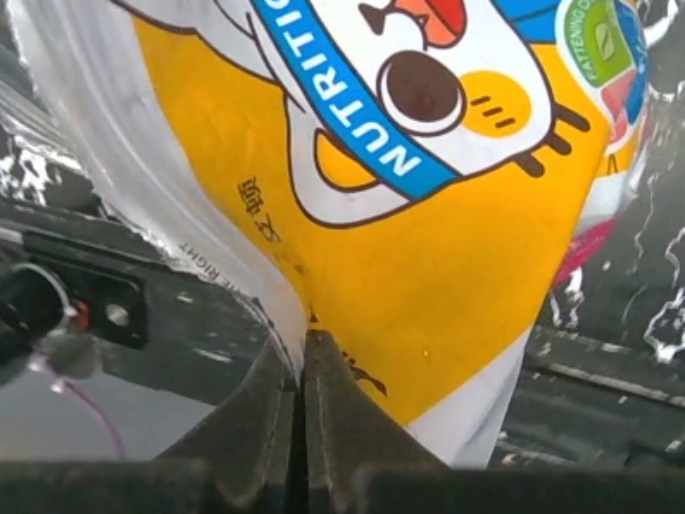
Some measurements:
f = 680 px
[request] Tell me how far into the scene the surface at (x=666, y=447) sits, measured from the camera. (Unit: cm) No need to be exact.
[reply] Approximately 44 centimeters
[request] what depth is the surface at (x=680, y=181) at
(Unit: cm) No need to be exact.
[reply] Approximately 37 centimeters
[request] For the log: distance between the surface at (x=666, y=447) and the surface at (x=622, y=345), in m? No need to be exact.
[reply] Approximately 0.08 meters
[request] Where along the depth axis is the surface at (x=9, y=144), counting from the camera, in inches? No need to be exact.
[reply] Approximately 21 inches
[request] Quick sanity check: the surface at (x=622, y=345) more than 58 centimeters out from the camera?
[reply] No
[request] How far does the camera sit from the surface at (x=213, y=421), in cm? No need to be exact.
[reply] Approximately 9 centimeters
